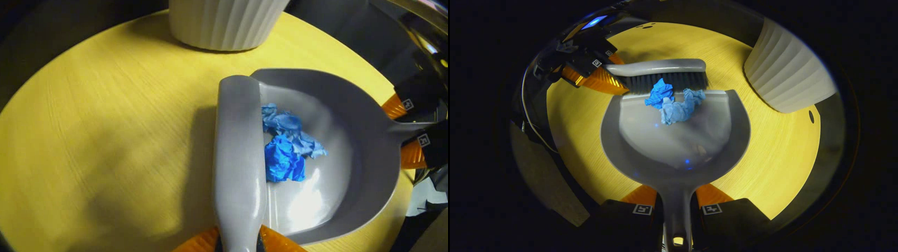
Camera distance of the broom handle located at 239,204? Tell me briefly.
Looks like 3.5 in.
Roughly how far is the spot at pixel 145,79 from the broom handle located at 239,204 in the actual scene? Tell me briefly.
7.8 in
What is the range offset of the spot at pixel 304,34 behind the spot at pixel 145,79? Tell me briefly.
About 4.5 in.
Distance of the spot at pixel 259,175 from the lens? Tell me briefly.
Its depth is about 3.9 in.
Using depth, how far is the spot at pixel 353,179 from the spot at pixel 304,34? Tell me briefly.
About 13.8 in apart.
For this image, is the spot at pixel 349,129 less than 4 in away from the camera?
No.
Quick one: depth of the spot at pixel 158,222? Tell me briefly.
I'd say 5.1 in.
